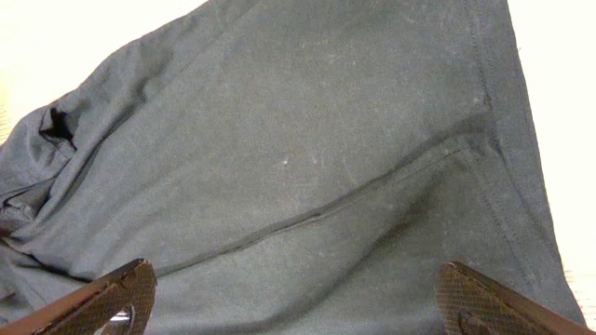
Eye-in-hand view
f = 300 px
Ignoring sideways offset, the garment at pixel [289, 150] is ahead of the fingertips along the gripper's pointing direction by six inches.
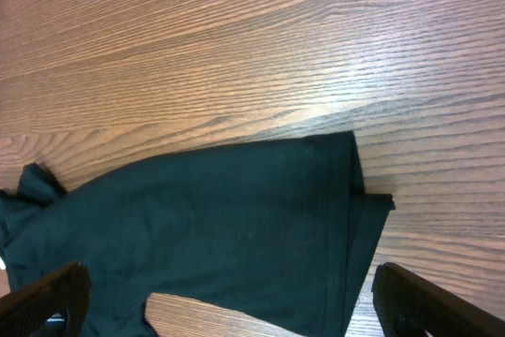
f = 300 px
Ignoring sideways offset, the black garment at pixel [237, 226] is ahead of the fingertips along the gripper's pointing direction by eight inches.
